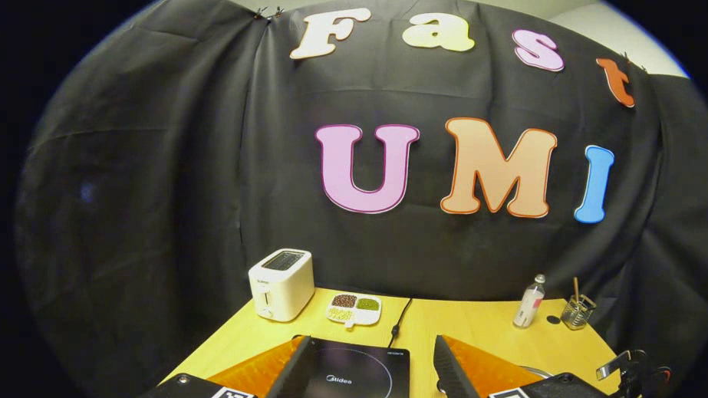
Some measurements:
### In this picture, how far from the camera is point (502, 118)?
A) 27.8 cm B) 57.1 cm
B

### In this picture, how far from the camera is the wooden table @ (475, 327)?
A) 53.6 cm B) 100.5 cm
A

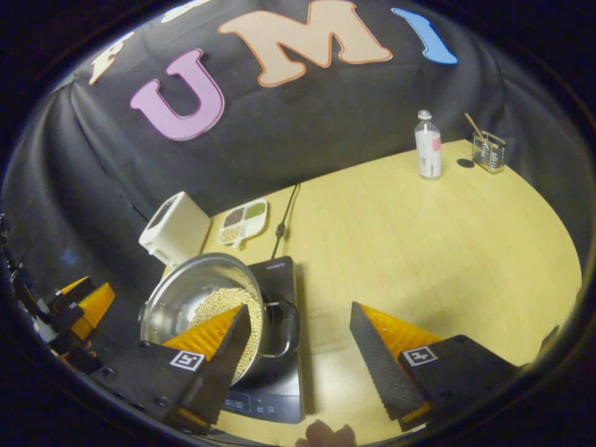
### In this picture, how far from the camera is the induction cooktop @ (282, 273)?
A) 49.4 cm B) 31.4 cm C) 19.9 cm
B

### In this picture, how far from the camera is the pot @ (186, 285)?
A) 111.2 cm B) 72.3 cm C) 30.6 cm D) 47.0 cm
C

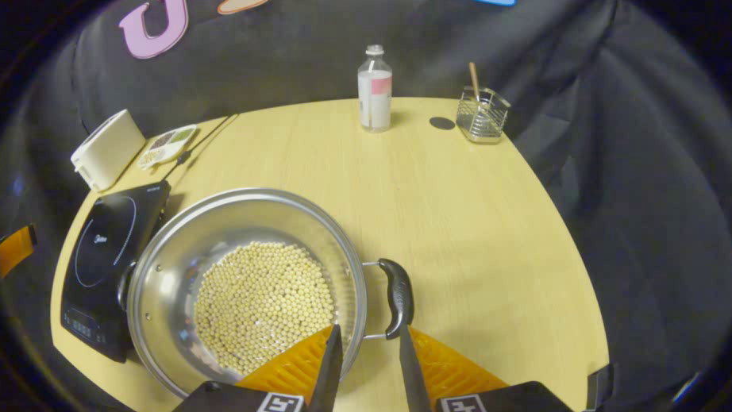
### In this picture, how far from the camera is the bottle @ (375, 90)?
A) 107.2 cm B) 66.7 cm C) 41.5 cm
C

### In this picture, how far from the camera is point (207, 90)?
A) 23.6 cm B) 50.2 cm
B

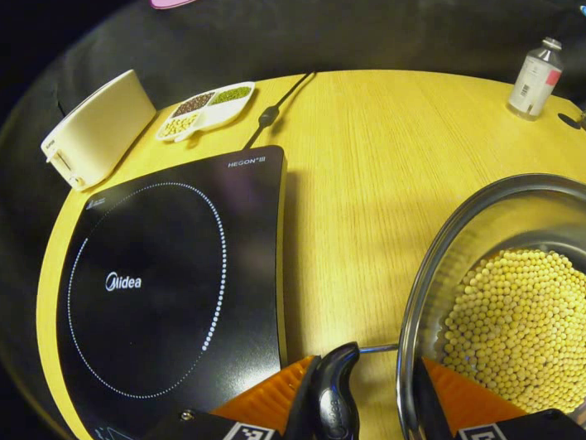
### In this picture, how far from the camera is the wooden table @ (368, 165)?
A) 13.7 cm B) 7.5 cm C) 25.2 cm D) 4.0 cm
C

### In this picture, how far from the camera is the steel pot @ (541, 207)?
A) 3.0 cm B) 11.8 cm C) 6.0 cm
B

